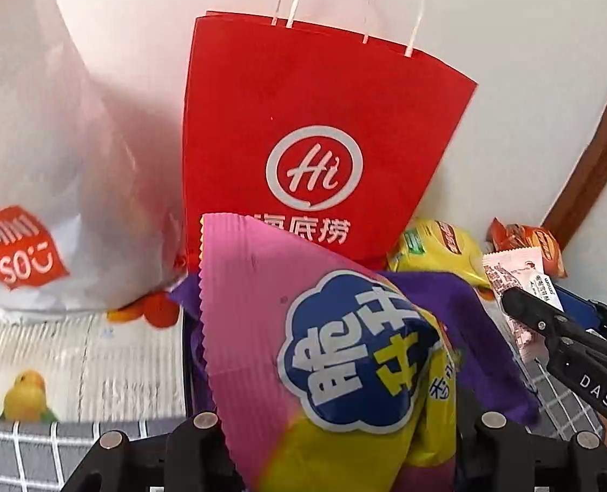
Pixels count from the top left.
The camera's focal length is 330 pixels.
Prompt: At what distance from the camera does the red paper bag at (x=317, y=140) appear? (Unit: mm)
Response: Depth: 263 millimetres.

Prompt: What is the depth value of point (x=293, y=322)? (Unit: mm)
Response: Around 73 millimetres.

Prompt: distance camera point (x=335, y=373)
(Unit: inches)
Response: I'd estimate 2.6 inches.

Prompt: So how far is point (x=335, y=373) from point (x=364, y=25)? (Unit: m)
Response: 0.370 metres or so.

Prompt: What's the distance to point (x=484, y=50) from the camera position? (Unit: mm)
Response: The camera is 337 millimetres from point (x=484, y=50).

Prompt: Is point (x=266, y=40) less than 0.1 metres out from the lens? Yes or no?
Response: No

